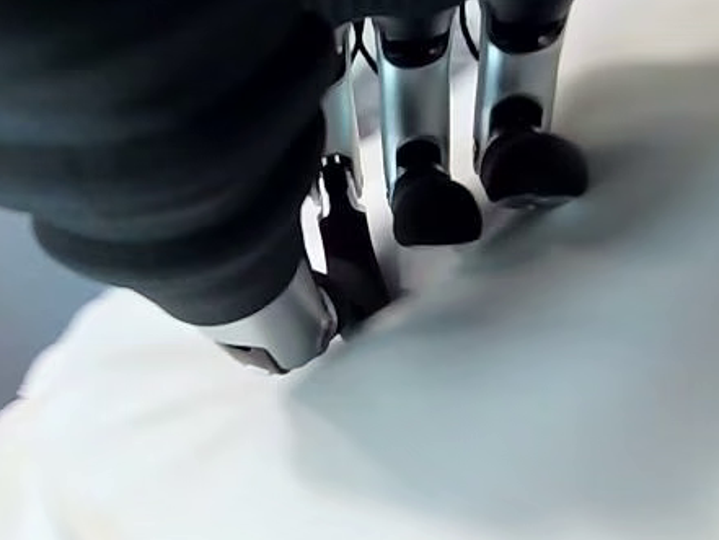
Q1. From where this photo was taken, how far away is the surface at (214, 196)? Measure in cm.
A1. Approx. 6.8 cm.

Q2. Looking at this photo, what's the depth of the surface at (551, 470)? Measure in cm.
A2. Approx. 10.5 cm.

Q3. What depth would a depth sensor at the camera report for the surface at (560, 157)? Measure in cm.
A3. Approx. 13.9 cm.

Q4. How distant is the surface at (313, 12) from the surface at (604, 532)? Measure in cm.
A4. Approx. 9.8 cm.

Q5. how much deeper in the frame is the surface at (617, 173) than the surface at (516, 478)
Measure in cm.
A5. Approx. 3.5 cm.

